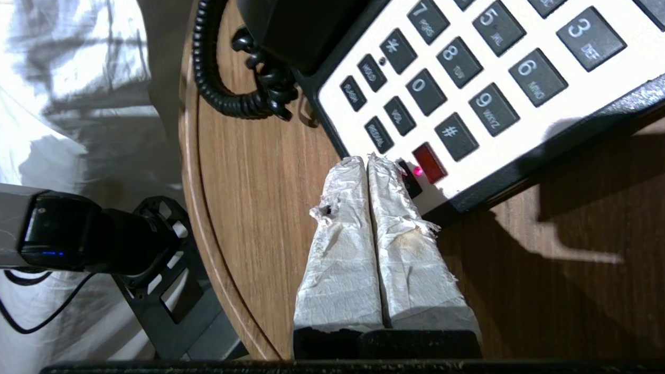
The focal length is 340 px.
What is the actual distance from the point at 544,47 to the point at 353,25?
7.5 cm

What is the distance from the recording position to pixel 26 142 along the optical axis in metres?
0.493

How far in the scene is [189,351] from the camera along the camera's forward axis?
1.443 ft

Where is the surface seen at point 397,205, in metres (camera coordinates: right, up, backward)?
(0.018, -0.005, -0.097)

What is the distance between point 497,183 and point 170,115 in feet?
1.683

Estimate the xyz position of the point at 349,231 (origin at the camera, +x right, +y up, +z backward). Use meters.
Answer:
(0.004, -0.011, -0.088)

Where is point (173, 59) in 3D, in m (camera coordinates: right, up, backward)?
(-0.217, 0.174, -0.469)

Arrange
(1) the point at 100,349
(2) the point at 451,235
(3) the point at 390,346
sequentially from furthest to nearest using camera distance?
(1) the point at 100,349, (2) the point at 451,235, (3) the point at 390,346

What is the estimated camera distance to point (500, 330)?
15.6 centimetres

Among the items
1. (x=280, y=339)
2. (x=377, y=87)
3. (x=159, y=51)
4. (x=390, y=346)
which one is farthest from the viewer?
(x=159, y=51)

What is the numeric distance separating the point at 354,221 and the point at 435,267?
0.076 feet

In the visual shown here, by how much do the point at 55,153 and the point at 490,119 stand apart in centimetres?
58.6

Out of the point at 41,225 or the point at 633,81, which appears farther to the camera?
the point at 41,225

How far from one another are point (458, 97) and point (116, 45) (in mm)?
440

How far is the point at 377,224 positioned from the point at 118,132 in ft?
1.710

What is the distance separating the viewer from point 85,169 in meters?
0.515

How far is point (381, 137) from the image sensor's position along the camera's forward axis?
14.3 centimetres

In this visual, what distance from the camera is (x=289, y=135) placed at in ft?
0.742

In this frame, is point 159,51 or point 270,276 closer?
point 270,276

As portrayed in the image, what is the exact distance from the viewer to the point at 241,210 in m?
0.264

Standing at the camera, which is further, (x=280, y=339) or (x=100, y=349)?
(x=100, y=349)

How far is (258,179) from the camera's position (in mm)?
249

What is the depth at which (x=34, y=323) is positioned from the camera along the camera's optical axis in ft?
2.105
